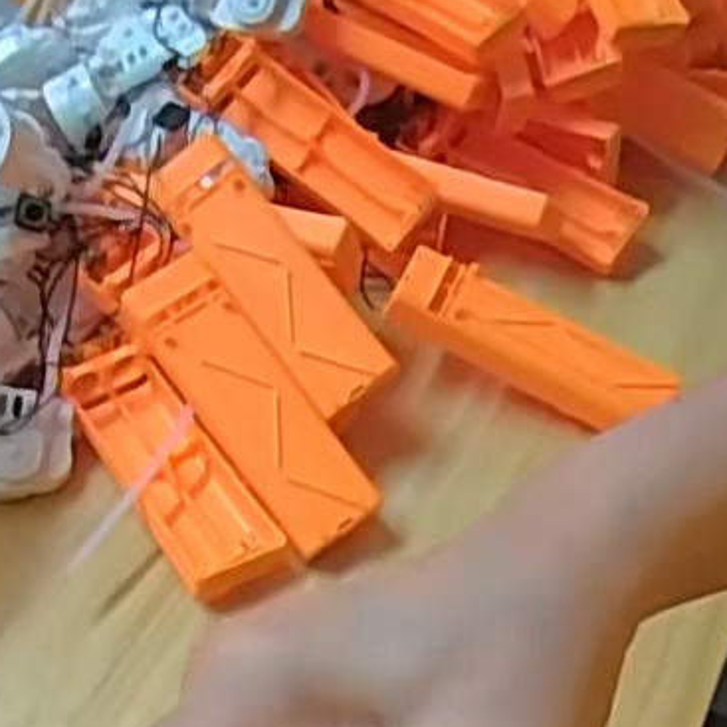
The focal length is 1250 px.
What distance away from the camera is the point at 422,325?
448 millimetres

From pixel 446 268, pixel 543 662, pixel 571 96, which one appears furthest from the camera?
pixel 571 96

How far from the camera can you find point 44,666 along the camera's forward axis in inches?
15.27

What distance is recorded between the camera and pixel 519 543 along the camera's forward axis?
259 millimetres

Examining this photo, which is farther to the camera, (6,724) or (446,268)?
(446,268)

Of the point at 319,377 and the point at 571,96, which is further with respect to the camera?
the point at 571,96

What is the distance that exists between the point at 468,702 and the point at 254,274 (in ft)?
0.739

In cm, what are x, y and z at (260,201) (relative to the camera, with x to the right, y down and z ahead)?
(-3.6, -5.7, 44.0)

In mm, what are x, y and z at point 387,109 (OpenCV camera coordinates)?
(10, -111, 546)

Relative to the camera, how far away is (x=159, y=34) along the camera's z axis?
1.655ft

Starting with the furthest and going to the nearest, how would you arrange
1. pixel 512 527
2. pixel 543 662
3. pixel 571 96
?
pixel 571 96
pixel 512 527
pixel 543 662

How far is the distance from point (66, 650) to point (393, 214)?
201 mm

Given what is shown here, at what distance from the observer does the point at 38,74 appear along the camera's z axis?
51.3 cm

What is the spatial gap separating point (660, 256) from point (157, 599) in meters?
0.261

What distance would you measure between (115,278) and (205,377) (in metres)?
0.057

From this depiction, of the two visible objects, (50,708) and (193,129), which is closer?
(50,708)

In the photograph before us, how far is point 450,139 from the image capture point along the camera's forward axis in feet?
1.779

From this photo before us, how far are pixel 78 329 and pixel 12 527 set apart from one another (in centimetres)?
8.0

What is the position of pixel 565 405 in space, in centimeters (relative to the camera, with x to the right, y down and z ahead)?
(7.2, 1.5, 45.1)

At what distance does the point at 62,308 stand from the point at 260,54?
0.129m

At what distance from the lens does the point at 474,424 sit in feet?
1.502

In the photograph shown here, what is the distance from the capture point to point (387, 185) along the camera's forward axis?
1.589ft

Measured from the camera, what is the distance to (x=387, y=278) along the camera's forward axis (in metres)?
0.490
